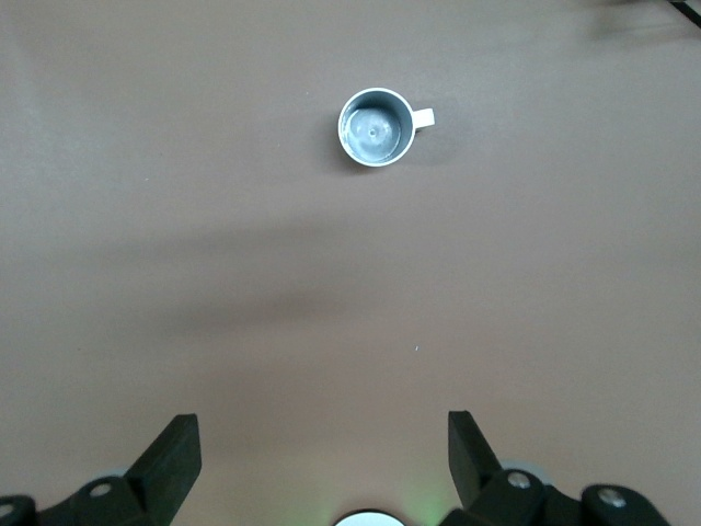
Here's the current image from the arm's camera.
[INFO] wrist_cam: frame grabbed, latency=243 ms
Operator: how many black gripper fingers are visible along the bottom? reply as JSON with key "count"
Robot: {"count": 2}
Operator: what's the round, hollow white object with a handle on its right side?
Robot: a mug
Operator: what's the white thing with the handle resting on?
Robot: a plain beige-grey surface
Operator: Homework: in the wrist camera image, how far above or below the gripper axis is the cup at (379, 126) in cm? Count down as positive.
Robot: -19.2
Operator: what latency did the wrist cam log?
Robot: The wrist cam logged a latency of 243 ms.
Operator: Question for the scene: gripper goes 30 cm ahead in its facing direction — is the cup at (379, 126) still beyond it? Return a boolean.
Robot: true
